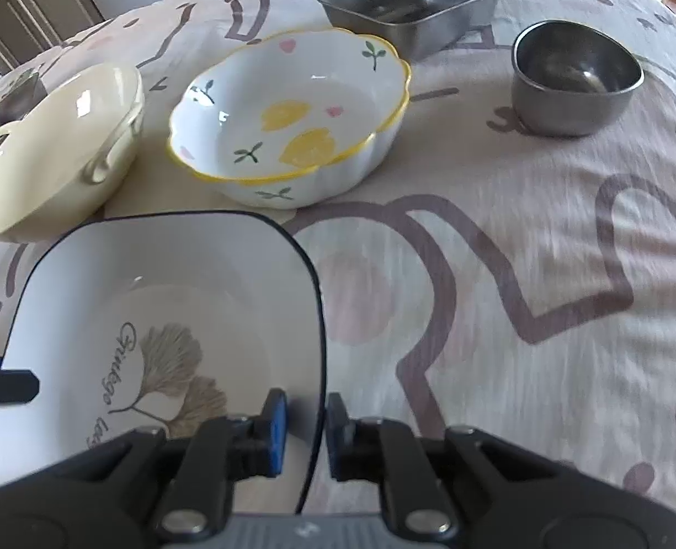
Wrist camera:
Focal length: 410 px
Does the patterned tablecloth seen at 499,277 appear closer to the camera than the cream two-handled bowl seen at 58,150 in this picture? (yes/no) yes
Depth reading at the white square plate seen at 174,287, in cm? 19.3 cm
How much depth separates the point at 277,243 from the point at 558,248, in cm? 4.2 cm
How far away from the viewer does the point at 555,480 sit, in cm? 6.1 cm
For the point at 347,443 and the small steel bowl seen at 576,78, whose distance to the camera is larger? the small steel bowl seen at 576,78
